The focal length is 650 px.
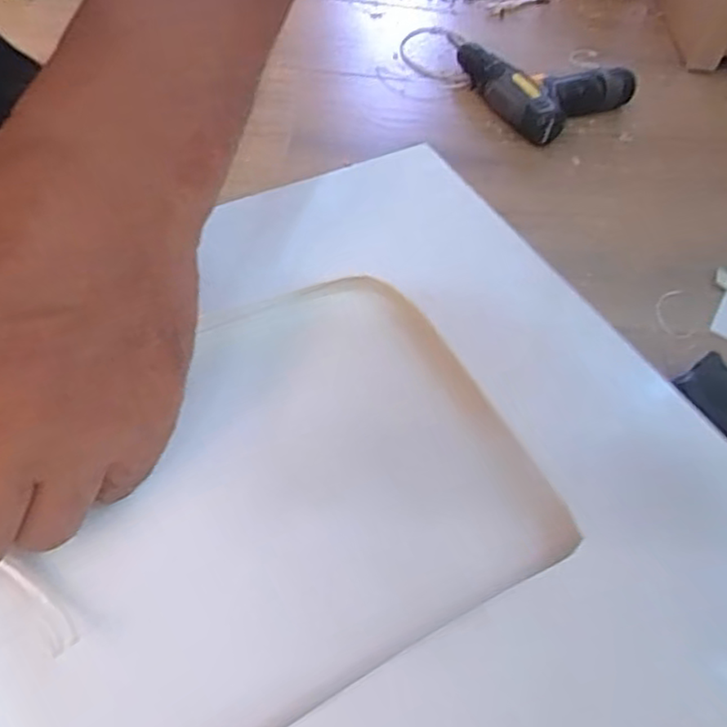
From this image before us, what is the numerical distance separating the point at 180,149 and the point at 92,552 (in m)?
0.127

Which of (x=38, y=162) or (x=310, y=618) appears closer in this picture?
(x=38, y=162)

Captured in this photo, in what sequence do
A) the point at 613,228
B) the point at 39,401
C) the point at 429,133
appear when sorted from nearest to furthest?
the point at 39,401
the point at 613,228
the point at 429,133

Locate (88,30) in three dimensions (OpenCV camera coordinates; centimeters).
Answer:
(-7.7, -9.4, 18.3)

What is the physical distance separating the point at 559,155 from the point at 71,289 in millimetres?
750

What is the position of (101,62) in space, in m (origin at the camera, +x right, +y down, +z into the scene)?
(-0.072, -0.083, 0.178)

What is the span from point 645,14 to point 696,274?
0.544 metres

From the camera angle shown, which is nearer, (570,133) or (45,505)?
(45,505)

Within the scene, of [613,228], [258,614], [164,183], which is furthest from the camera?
[613,228]

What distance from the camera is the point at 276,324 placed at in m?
0.260

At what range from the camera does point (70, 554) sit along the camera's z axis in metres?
0.202

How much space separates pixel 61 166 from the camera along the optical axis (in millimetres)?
169

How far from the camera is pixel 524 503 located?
0.216 m

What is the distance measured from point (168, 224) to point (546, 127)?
0.717 meters

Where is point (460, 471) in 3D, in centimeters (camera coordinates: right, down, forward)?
(3.4, 3.8, 22.8)

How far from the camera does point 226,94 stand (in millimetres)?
198

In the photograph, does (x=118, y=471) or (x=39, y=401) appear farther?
(x=118, y=471)

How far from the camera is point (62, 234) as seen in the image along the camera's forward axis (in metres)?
0.168

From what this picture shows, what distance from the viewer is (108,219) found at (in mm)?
174

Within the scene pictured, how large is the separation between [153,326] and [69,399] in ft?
0.102

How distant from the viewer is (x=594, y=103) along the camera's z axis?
81.5 cm

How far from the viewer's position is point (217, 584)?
0.213m

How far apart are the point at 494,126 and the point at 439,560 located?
2.395 ft
